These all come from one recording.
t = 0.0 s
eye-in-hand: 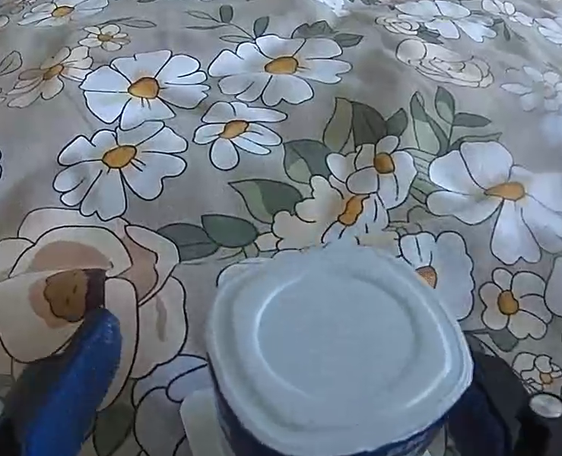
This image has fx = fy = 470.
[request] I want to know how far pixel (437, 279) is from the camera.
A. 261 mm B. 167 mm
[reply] B
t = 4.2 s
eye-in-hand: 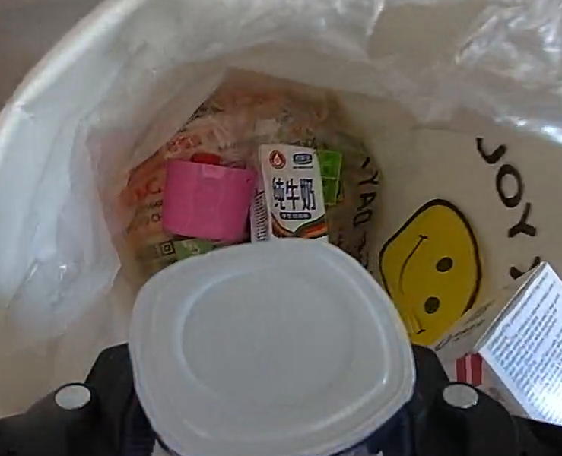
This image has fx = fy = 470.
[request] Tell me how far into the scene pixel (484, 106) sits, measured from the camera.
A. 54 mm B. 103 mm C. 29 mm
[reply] B
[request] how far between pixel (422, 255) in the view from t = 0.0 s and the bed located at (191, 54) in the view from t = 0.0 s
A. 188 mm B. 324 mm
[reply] A
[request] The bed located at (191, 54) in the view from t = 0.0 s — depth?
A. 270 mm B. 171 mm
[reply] A
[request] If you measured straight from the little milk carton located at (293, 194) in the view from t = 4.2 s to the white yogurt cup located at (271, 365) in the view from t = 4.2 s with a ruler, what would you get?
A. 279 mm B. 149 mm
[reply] A
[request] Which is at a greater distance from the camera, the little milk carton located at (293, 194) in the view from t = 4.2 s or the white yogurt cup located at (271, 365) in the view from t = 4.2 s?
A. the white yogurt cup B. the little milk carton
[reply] B
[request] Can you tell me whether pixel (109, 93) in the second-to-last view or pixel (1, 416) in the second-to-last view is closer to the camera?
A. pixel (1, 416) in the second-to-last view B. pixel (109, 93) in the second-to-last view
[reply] A
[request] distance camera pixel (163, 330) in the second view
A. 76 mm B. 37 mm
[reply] A
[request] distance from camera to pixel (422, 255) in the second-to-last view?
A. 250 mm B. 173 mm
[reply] B
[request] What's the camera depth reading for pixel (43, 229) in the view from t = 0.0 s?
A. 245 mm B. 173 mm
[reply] B
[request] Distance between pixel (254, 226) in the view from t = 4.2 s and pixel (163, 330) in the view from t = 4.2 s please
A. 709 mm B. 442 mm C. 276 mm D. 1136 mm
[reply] C
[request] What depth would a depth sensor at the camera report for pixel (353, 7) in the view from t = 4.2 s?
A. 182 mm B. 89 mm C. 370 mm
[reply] B
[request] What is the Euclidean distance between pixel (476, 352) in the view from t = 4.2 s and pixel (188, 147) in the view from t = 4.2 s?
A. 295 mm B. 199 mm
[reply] A
